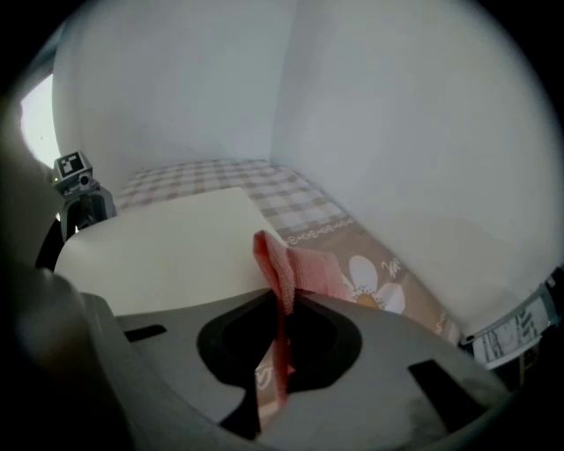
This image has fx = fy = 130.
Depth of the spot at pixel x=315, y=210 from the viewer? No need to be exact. The range from the camera to the spot at pixel x=315, y=210 is 0.34 m.
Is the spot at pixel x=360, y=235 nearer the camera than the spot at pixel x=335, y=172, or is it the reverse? Depth-wise, of the spot at pixel x=360, y=235 and the spot at pixel x=335, y=172, the nearer is the spot at pixel x=360, y=235.
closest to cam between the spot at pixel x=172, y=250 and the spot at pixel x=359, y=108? Of the spot at pixel x=359, y=108 and the spot at pixel x=172, y=250, the one nearer the lens is the spot at pixel x=172, y=250.
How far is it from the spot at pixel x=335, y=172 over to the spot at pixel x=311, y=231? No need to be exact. The actual distance between the spot at pixel x=335, y=172 and the spot at pixel x=311, y=231 is close to 0.22 m.
